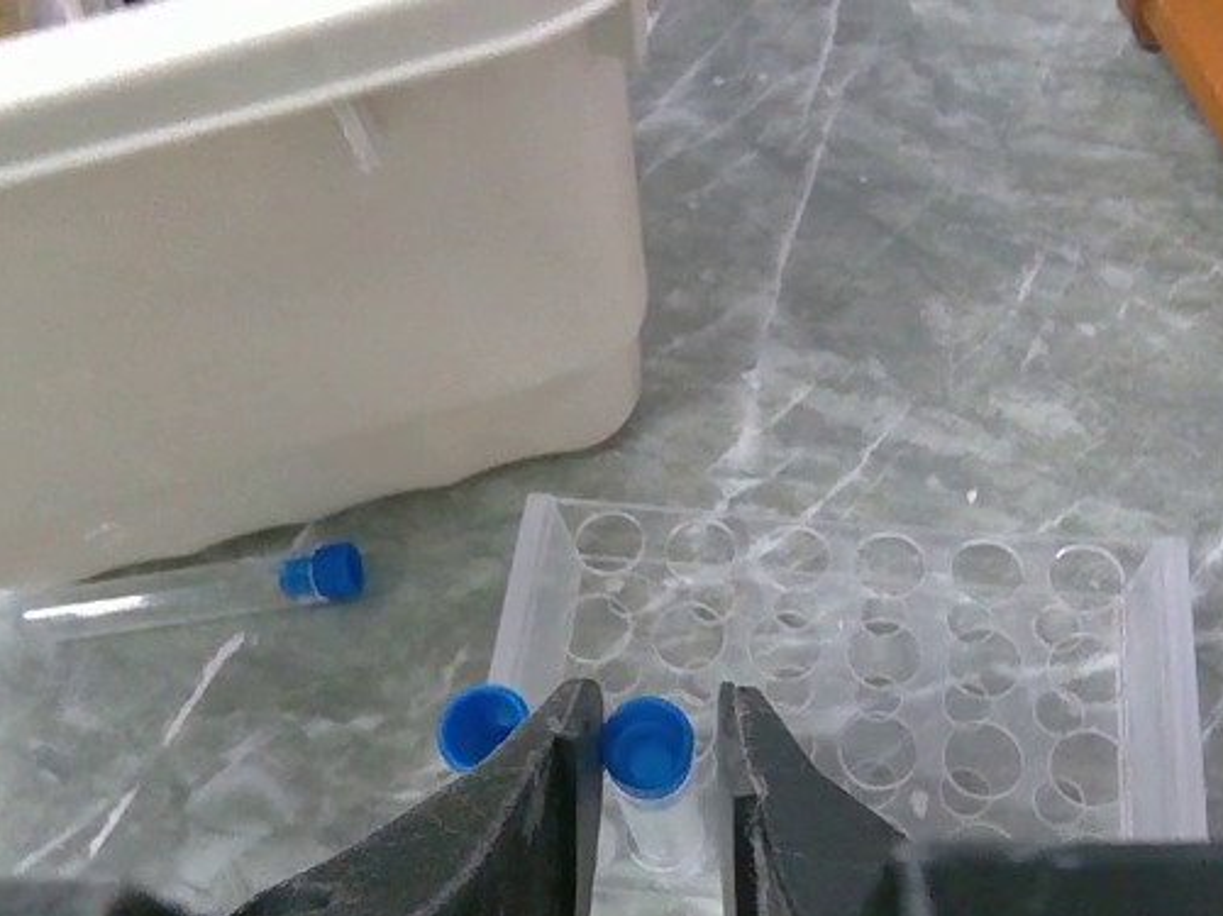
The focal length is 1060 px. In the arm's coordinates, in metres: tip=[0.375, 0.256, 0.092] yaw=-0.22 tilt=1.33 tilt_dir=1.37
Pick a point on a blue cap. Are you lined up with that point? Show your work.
Blue cap: at (484, 714)
Spot straight below the gripper: (659, 714)
Error right in the image ≈ -0.023 m
Error up in the image ≈ -0.001 m
Image right, in the arm's axes = (cos(yaw), sin(yaw)) = (cos(-0.22), sin(-0.22)) = (0.976, -0.218)
Image up, in the arm's axes = (-sin(yaw), cos(yaw)) = (0.218, 0.976)
Move = error right × image right + error up × image up = -0.023 × (0.976, -0.218) + (-0.001) × (0.218, 0.976) = (-0.023, 0.004) m
Target = tip + move = (0.375, 0.256) + (-0.023, 0.004) = (0.352, 0.260) m
Length of the move = √((-0.023)² + 0.004²) = 0.023 m
Lined up (within 0.02 m)? 0.023 ≥ 0.02, so no
